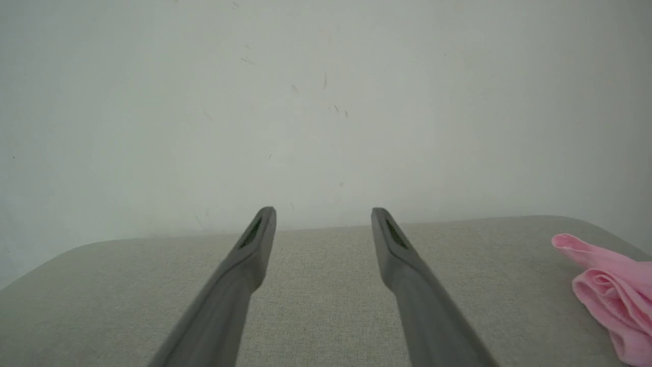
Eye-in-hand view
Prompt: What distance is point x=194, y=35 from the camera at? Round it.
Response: About 0.48 meters.

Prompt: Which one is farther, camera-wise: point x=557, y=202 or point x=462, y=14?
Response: Point x=557, y=202.

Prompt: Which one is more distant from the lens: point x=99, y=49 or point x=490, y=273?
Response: Point x=99, y=49.

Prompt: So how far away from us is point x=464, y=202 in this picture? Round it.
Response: About 0.54 meters.

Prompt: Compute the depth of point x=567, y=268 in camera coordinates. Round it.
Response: About 0.29 meters.

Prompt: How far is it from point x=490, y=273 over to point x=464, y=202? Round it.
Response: About 0.28 meters.

